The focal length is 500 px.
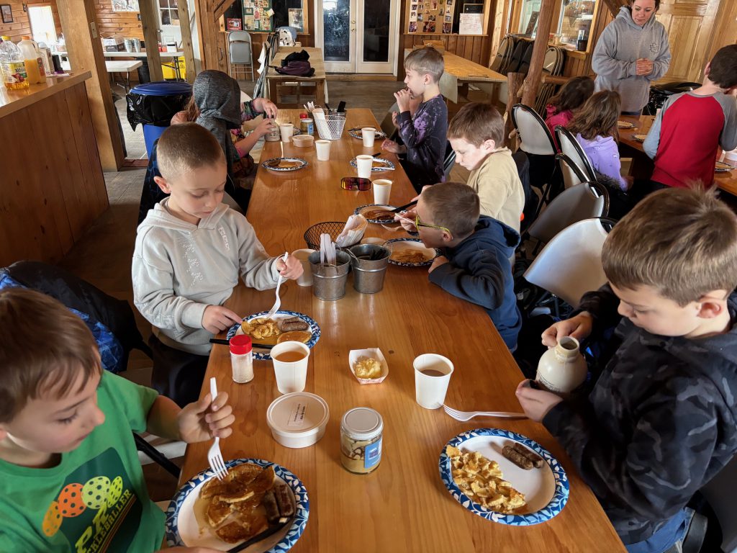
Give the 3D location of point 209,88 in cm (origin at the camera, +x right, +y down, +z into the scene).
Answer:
(-92, -108, 289)

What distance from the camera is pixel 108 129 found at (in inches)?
203

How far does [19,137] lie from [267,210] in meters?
1.93

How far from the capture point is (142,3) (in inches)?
247

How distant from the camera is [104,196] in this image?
450 cm

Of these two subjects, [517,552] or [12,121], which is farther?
[12,121]

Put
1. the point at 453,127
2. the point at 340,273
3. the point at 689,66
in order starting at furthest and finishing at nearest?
the point at 689,66, the point at 453,127, the point at 340,273

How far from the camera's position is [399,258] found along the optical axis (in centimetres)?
191

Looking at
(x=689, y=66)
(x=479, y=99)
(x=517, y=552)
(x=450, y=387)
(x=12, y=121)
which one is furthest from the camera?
(x=479, y=99)

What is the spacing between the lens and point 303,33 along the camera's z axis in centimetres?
1128

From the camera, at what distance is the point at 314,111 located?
3.74 m

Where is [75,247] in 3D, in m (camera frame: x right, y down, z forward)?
(-2.24, -0.22, 3.85)

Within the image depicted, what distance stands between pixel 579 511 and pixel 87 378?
2.99 feet

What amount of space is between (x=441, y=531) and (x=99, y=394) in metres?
0.73

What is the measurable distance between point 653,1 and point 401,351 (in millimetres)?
4468

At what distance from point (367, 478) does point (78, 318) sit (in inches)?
23.9

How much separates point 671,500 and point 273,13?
39.5ft

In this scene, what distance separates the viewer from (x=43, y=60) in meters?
3.80

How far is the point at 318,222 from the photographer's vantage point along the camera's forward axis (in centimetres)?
221

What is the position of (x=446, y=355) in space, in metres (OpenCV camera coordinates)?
(0.21, 0.22, 1.37)

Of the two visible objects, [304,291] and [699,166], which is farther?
[699,166]

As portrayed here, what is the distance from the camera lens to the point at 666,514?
0.96 metres

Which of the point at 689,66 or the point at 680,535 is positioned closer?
the point at 680,535
